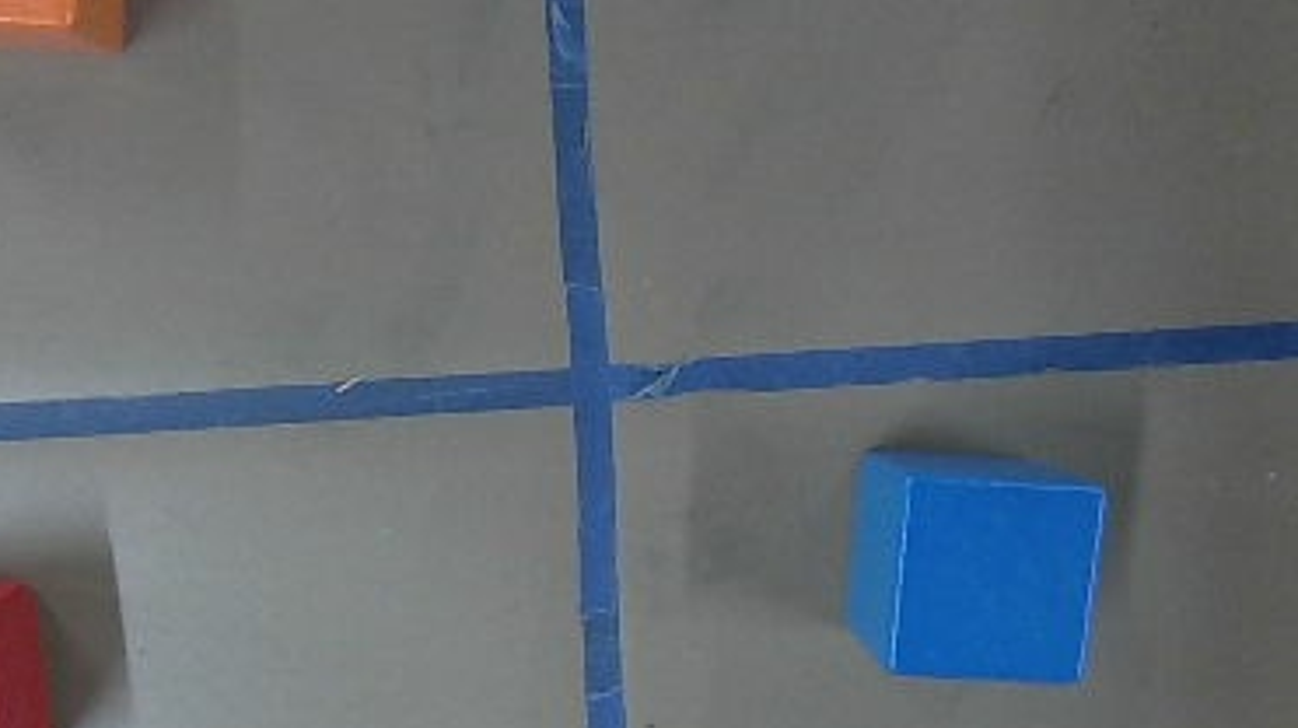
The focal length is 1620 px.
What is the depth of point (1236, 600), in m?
0.440
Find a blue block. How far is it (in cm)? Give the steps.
Pixel: (974, 547)
Opposite edges: (966, 676), (984, 459)
Apparent span = sqrt((984 - 966)^2 + (676 - 459)^2) = 218 px
Actual span ≈ 5.2 cm
Depth = focal length * actual span / apparent span = 1620 * 5.2 / 218 = 38.6 cm
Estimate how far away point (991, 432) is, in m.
0.431
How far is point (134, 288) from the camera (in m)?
0.420
